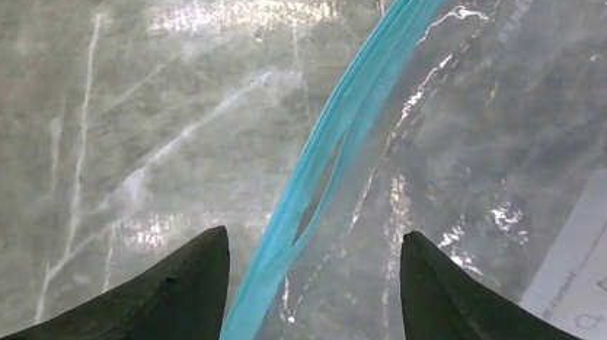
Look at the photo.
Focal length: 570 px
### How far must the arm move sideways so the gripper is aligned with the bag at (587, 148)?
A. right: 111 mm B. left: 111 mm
A

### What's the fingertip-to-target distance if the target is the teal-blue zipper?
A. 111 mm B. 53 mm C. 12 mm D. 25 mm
A

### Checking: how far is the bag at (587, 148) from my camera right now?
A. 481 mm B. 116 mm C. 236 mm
C

